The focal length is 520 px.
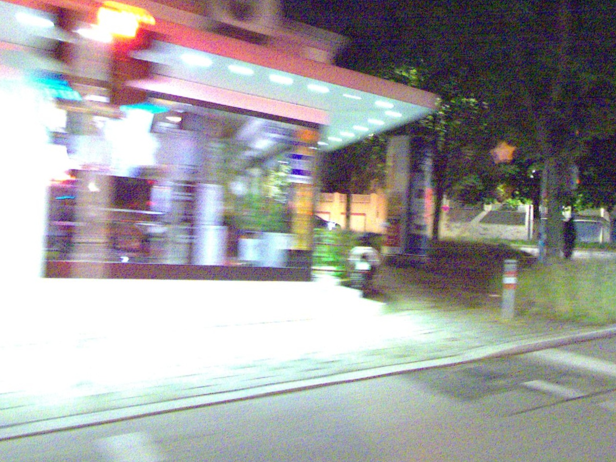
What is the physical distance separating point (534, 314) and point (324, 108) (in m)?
4.36

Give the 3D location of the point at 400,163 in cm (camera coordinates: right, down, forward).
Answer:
(284, -203, 1641)

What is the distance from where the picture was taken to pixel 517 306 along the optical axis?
29.2 ft

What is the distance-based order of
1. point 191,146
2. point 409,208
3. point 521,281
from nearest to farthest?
point 191,146
point 521,281
point 409,208

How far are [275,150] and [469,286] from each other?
5.03 metres

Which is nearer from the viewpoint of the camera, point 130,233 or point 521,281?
point 130,233

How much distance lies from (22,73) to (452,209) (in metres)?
43.2

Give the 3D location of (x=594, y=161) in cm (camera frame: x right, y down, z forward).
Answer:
(1744, -408, 3344)

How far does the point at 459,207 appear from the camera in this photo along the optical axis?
1797 inches

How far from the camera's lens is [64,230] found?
6936 mm

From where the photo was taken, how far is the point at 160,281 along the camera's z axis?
20.6ft

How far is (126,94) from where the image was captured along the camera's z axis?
14.5ft

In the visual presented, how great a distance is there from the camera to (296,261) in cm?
736

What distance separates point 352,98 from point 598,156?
31.9 meters

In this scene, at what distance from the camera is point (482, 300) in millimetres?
9372

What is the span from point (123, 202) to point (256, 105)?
2150 mm

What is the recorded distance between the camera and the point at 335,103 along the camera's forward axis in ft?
24.5

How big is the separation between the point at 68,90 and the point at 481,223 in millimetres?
44572

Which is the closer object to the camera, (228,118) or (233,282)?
(233,282)

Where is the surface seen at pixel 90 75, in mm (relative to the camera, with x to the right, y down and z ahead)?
(-1785, -1226, 4085)

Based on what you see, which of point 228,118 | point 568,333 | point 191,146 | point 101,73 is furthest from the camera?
point 228,118

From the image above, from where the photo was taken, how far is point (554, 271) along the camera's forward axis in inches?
414

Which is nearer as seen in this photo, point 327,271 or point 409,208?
point 327,271
